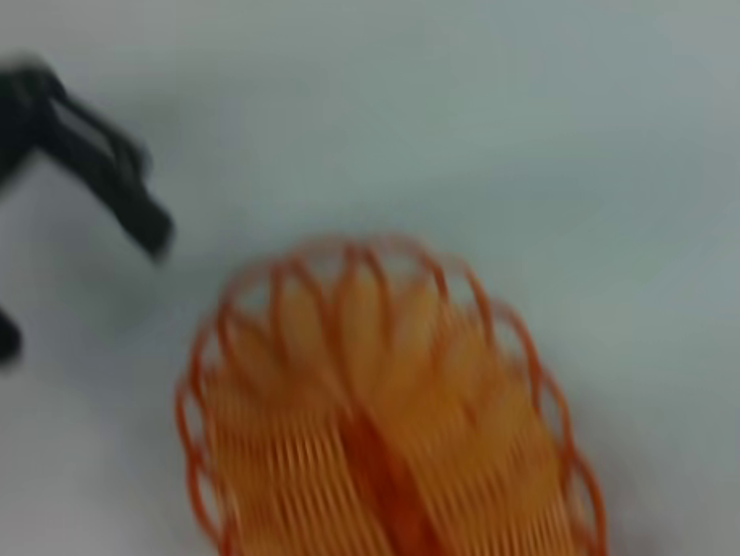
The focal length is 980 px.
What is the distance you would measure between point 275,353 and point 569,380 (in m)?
0.115

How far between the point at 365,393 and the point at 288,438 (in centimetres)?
3.2

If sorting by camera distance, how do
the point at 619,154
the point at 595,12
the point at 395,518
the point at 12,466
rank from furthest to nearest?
the point at 595,12
the point at 619,154
the point at 12,466
the point at 395,518

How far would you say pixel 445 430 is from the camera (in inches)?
13.54

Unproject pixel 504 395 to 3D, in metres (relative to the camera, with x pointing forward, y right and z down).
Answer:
(0.345, 0.048, 0.042)

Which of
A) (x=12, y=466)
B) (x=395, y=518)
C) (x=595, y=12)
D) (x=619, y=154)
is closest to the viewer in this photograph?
(x=395, y=518)

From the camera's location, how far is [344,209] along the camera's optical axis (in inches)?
17.84

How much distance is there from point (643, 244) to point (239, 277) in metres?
0.177

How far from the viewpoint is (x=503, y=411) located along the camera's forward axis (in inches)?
13.44

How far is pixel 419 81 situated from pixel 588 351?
0.188 meters

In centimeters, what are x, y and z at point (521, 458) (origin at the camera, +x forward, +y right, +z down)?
(33.1, 5.2, 6.2)

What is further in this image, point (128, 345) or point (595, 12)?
point (595, 12)

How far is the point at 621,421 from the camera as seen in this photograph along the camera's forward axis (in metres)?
0.364

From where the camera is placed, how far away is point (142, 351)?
1.355ft

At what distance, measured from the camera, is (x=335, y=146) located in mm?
482

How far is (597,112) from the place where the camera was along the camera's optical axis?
1.562 ft

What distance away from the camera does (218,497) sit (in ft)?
1.142

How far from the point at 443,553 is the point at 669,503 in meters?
0.084

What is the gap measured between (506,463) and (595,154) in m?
0.185

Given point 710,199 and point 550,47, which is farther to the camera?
point 550,47

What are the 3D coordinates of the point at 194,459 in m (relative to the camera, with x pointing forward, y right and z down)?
(0.362, -0.064, 0.066)

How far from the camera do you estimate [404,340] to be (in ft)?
1.173

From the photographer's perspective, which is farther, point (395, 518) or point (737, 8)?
point (737, 8)
